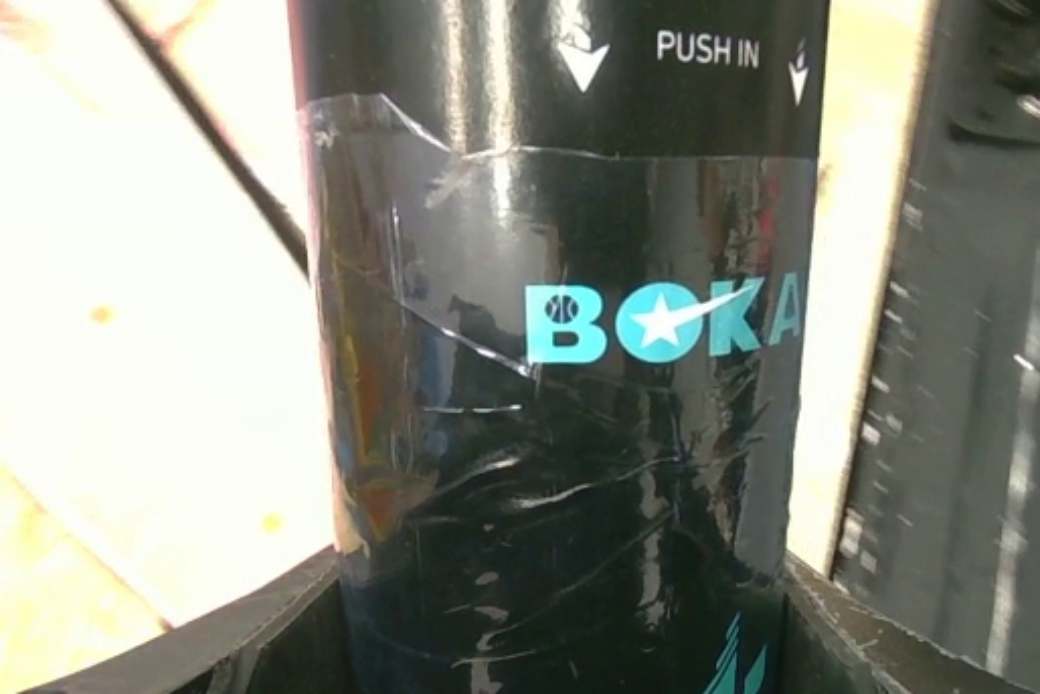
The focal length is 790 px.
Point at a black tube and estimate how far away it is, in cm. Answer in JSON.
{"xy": [561, 118], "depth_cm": 7.2}
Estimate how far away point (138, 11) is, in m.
0.458
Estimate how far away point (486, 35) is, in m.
0.070
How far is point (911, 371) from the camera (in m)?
0.344
